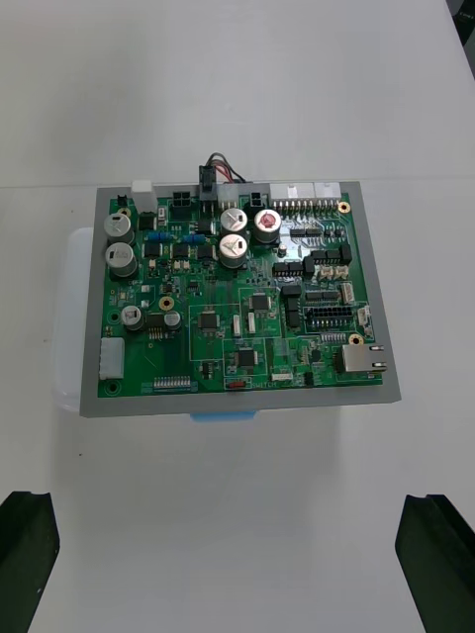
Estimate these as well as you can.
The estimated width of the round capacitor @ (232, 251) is 17 millimeters.
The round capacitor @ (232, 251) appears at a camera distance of 245 millimeters.
